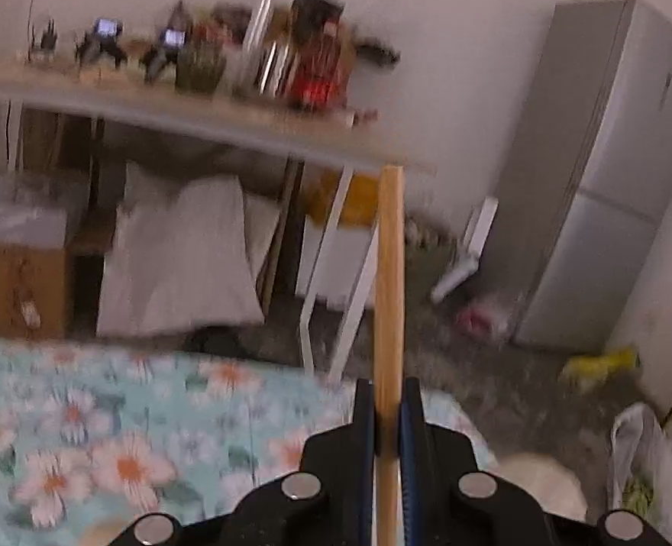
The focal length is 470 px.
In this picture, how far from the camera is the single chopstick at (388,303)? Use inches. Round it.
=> Depth: 4 in.
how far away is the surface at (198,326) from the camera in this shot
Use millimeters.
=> I'd estimate 1402 mm.
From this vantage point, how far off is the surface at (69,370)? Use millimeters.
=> Depth: 379 mm.
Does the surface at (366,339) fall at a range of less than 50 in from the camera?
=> no
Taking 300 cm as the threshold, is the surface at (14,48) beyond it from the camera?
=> no
